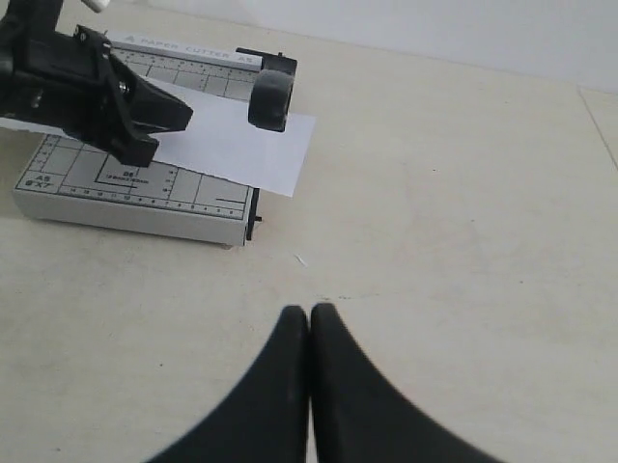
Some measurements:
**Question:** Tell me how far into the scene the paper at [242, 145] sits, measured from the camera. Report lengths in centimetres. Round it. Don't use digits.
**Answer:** Forty-three centimetres.

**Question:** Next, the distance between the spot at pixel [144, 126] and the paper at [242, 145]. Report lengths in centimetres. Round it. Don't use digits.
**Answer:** Ten centimetres.

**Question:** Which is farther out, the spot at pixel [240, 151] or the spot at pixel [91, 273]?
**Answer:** The spot at pixel [240, 151].

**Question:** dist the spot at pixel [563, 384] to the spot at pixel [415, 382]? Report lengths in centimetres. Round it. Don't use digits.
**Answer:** Twelve centimetres.

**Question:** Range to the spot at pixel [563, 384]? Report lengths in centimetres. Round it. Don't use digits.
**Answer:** Thirty-seven centimetres.

